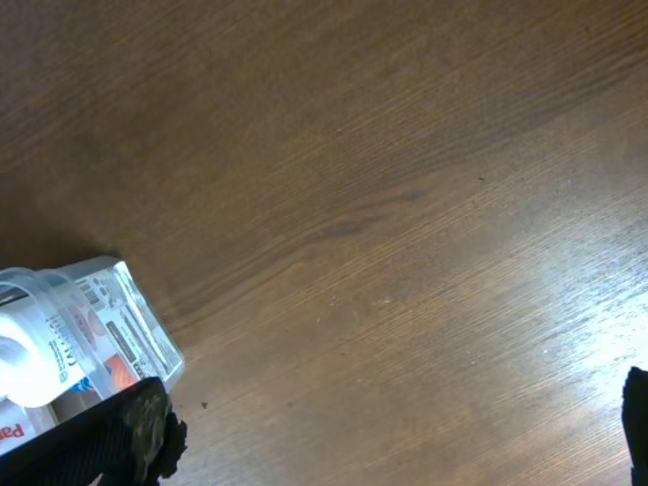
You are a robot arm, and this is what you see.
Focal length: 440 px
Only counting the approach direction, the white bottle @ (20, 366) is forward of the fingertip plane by 11.9 centimetres.
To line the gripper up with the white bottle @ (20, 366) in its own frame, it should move 20.2 centimetres to the left and 9.4 centimetres down.
